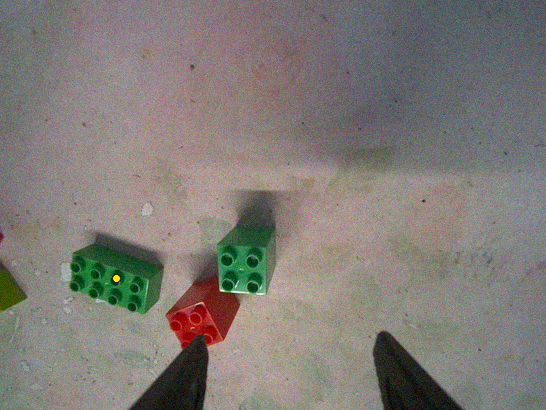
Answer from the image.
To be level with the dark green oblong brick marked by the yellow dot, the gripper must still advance 80 mm.
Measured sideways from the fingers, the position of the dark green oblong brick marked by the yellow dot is 138 mm to the left.
